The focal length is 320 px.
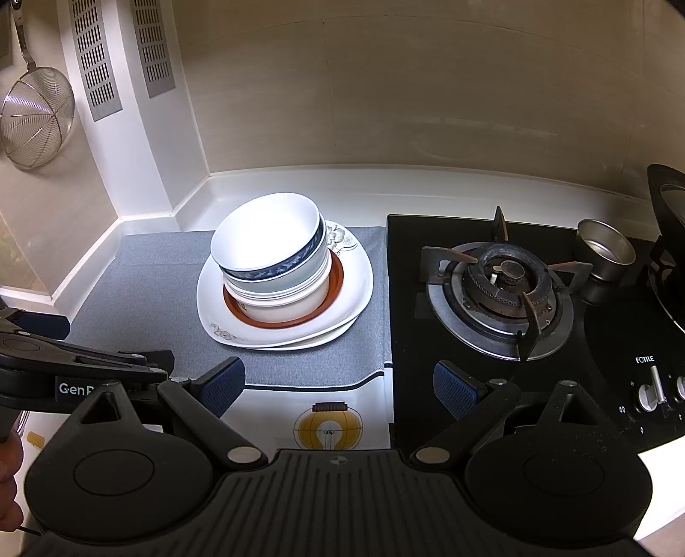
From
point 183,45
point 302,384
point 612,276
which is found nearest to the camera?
point 302,384

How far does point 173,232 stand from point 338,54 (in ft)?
1.29

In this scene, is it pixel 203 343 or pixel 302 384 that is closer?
pixel 302 384

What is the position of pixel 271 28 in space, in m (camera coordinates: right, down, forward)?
(-0.103, -0.400, 0.369)

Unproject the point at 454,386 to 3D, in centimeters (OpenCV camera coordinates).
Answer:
(4.1, 3.4, 10.4)

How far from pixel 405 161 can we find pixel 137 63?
1.531 ft

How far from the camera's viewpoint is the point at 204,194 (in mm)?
555

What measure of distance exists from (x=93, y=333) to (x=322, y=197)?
0.43 m

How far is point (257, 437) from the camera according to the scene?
0.26 meters

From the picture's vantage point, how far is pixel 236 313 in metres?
0.33

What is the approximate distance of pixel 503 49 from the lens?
1.119 ft

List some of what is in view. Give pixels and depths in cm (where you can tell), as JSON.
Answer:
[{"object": "small metal cup", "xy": [606, 251]}, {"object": "wire strainer", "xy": [34, 120]}, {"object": "red-rimmed plate", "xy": [334, 283], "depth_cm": 34.9}, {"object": "grey mat", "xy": [129, 291], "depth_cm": 40.7}, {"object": "black gas hob", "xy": [501, 291], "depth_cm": 31.0}]

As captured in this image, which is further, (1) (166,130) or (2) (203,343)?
(1) (166,130)

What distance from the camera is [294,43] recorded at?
0.39 meters

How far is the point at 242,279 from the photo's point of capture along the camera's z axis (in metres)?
0.28

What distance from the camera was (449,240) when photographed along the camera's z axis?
433 mm

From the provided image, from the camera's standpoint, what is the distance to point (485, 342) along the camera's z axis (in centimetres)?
30.6

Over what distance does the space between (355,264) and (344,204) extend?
0.20 m
